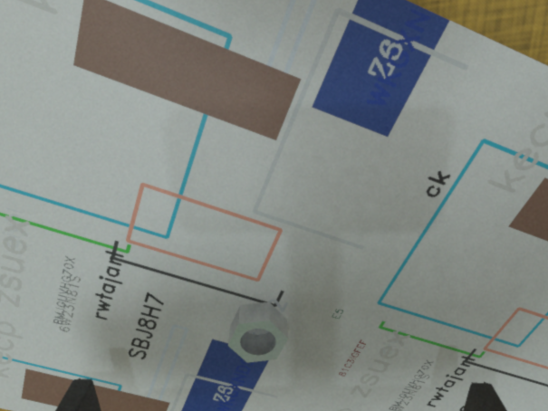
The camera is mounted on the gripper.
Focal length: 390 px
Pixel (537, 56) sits 12.6 cm from the camera.
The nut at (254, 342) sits 12.6 cm from the camera.
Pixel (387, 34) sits 9.0 cm from the camera.
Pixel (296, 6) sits 8.7 cm from the camera.
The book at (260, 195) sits 10.7 cm from the camera.
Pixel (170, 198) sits 10.7 cm from the camera.
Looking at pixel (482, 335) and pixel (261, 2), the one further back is pixel (482, 335).
